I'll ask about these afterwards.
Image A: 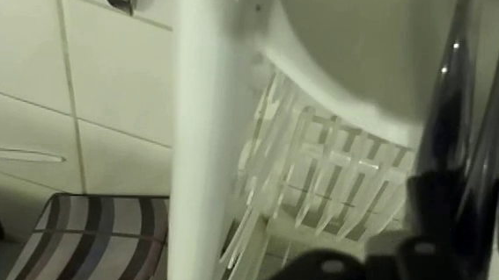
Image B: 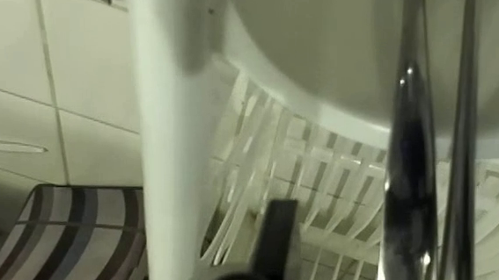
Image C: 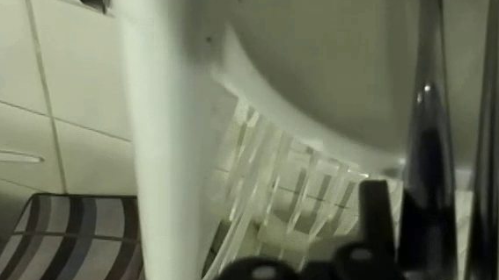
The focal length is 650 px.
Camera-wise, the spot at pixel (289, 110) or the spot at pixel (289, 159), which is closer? spot at pixel (289, 110)
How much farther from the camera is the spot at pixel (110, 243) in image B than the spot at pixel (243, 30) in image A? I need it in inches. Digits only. 12.2
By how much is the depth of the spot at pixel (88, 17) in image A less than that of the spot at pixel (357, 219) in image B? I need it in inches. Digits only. 2.2
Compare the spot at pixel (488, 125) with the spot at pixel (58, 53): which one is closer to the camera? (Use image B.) spot at pixel (488, 125)
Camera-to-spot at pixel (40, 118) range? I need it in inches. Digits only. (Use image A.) 17.8
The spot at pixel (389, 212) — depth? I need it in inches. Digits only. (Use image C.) 5.6
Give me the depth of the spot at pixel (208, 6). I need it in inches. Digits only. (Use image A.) 5.8
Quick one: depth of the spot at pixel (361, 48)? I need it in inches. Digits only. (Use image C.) 5.9
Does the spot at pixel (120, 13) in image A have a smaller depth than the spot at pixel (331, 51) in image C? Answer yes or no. No
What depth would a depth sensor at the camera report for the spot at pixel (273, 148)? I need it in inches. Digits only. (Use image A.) 14.5
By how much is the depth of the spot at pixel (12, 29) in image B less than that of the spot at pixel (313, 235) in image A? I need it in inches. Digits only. 2.7
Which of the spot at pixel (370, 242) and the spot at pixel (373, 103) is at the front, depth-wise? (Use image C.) spot at pixel (370, 242)
